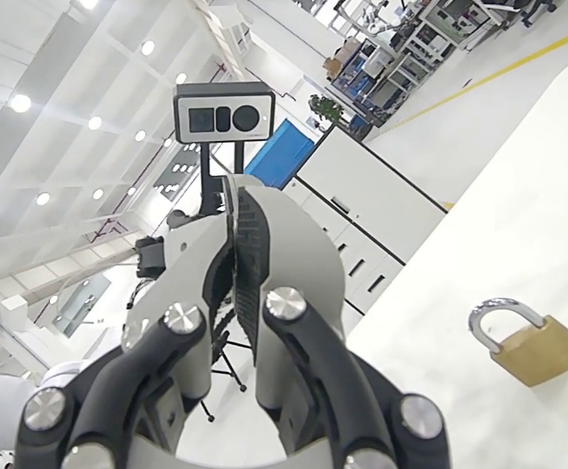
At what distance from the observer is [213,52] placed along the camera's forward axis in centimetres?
594.8

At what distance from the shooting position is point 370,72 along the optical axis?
540.0cm

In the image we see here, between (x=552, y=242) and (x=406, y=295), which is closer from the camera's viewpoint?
(x=552, y=242)

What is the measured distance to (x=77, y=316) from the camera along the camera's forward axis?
5659 mm

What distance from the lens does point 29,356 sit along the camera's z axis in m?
4.64

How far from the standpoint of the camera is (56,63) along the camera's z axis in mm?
3416

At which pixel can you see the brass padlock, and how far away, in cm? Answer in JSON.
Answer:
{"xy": [534, 339], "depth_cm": 24.9}

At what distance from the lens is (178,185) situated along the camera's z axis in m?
6.13

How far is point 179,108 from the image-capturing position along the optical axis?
24.2 cm

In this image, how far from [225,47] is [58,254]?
4073 millimetres

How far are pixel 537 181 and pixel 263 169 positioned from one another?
67.40 inches

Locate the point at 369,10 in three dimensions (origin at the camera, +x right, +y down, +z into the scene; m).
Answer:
(1.279, -3.249, 5.644)

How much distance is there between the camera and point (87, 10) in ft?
10.91

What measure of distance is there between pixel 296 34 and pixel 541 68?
112.88 inches

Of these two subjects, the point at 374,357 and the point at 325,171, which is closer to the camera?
the point at 374,357

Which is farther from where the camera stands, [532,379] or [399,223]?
[399,223]

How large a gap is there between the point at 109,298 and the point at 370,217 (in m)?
5.03

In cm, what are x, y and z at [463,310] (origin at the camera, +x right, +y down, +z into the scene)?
(16.2, 6.8, 37.8)
